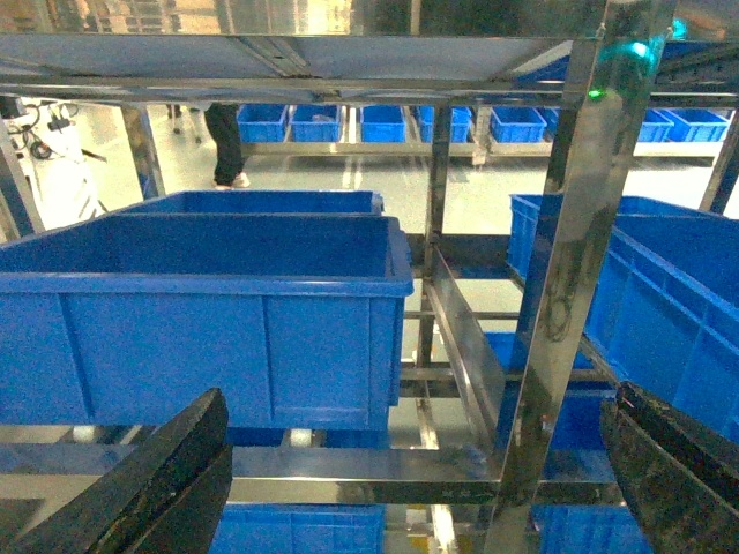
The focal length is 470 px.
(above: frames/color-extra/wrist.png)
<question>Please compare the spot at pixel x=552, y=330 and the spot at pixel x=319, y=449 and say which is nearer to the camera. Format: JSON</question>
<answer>{"estimate": "spot at pixel x=552, y=330"}</answer>
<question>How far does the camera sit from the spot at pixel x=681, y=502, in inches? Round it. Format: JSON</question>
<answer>{"estimate_in": 3}</answer>
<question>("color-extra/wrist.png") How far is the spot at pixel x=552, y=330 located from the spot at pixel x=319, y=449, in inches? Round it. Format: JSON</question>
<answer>{"estimate_in": 10}</answer>
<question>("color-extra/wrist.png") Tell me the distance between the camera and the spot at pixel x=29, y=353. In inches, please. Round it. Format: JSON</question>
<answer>{"estimate_in": 18}</answer>
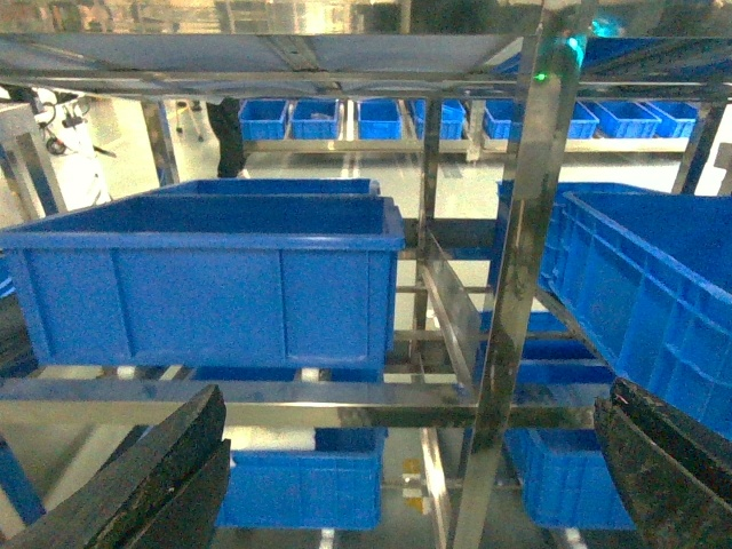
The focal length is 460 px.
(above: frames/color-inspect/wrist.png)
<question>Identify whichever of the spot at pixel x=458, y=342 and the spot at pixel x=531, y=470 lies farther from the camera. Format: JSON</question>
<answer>{"estimate": "spot at pixel x=531, y=470"}</answer>
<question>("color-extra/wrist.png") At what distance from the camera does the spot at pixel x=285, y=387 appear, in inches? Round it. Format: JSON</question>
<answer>{"estimate_in": 18}</answer>
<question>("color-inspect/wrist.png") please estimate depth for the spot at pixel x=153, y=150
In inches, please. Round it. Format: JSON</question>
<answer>{"estimate_in": 43}</answer>
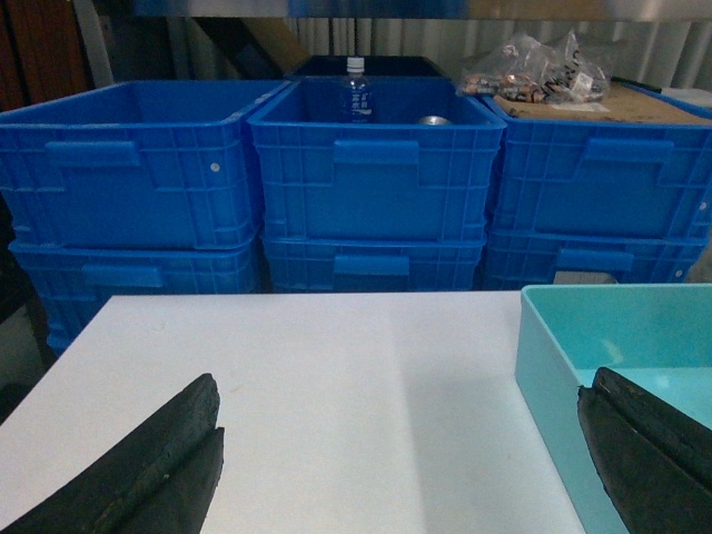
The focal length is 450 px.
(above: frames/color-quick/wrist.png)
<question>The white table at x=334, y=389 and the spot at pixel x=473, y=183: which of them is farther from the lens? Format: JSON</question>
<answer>{"estimate": "spot at pixel x=473, y=183"}</answer>
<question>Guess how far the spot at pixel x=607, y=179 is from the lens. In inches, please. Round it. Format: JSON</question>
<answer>{"estimate_in": 24}</answer>
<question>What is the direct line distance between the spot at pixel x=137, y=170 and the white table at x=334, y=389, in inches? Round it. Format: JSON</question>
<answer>{"estimate_in": 14}</answer>
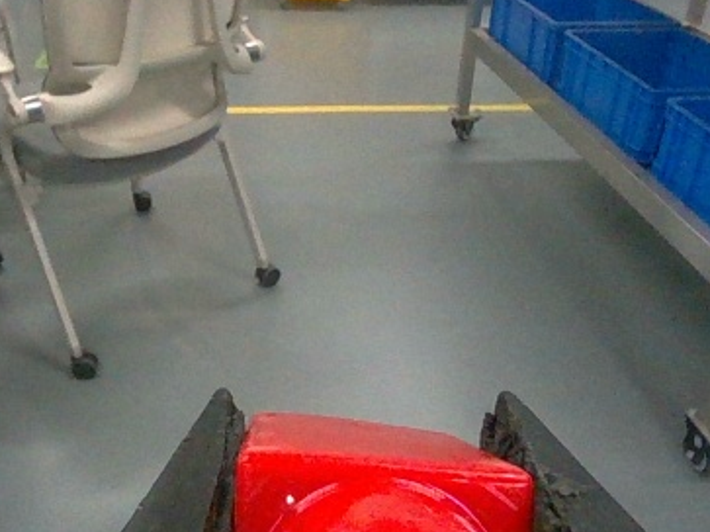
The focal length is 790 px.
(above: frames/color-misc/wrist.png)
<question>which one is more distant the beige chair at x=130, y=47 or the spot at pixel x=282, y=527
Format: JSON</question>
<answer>{"estimate": "beige chair at x=130, y=47"}</answer>
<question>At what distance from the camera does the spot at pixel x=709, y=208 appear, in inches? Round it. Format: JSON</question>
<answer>{"estimate_in": 58}</answer>
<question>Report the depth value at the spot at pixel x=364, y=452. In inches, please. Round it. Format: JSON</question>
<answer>{"estimate_in": 3}</answer>
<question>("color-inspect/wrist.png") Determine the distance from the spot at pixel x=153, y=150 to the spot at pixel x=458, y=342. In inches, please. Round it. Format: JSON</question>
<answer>{"estimate_in": 34}</answer>
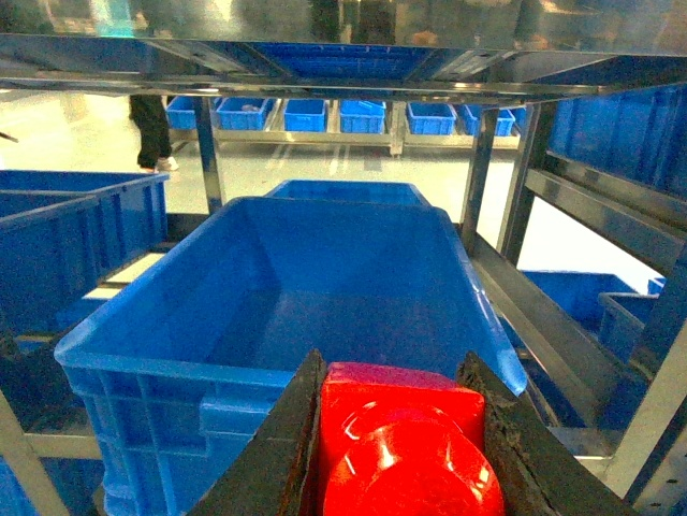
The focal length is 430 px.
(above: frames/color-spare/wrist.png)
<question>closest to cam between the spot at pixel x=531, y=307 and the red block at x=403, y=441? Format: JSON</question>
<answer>{"estimate": "red block at x=403, y=441"}</answer>
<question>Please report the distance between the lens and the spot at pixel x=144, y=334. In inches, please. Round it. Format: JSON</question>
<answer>{"estimate_in": 15}</answer>
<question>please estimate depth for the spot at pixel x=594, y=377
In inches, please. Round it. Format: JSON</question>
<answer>{"estimate_in": 21}</answer>
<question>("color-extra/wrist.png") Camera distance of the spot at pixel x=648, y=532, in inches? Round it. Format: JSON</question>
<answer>{"estimate_in": 4}</answer>
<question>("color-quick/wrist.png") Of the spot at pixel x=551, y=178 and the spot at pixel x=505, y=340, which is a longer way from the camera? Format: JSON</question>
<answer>{"estimate": "spot at pixel x=551, y=178"}</answer>
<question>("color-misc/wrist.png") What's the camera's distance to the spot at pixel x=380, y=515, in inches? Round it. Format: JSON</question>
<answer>{"estimate_in": 3}</answer>
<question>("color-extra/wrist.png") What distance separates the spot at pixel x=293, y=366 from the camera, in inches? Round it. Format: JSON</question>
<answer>{"estimate_in": 18}</answer>
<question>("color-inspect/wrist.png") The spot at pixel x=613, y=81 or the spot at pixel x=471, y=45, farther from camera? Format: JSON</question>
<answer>{"estimate": "spot at pixel x=613, y=81"}</answer>
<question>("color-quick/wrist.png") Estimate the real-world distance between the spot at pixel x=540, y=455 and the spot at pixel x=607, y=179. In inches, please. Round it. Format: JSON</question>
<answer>{"estimate_in": 16}</answer>
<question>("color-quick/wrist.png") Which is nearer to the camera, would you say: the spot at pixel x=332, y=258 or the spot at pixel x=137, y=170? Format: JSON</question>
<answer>{"estimate": "spot at pixel x=137, y=170"}</answer>
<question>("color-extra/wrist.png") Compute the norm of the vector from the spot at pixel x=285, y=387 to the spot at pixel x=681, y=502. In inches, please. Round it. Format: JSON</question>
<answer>{"estimate_in": 17}</answer>
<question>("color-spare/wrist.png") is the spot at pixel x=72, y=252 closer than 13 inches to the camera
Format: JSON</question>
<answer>{"estimate": false}</answer>
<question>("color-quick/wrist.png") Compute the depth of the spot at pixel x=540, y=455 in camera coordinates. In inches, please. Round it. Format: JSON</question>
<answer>{"estimate_in": 15}</answer>
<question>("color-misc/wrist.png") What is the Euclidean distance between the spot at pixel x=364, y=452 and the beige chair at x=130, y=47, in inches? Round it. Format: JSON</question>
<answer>{"estimate_in": 53}</answer>
